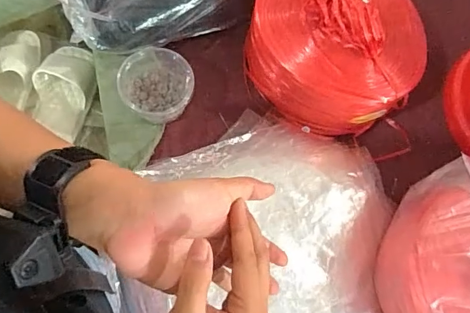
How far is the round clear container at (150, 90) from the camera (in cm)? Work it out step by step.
Opposite edges: (116, 84), (195, 84)
Real span ~ 12.8 cm
Span in pixels = 195 - 116 = 79 px
Focal length ~ 410 px
Depth = focal length * real span / span in pixels = 410 * 12.8 / 79 = 66.4 cm
